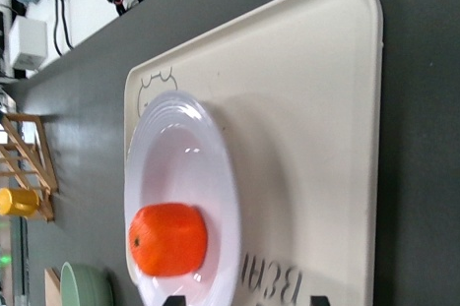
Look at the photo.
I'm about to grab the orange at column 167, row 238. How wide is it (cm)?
6.8 centimetres
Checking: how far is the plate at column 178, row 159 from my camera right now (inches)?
15.0 inches
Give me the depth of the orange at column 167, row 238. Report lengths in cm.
31.6 centimetres
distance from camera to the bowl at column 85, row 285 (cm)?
56.0 centimetres
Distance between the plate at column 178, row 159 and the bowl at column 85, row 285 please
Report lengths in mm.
307 millimetres
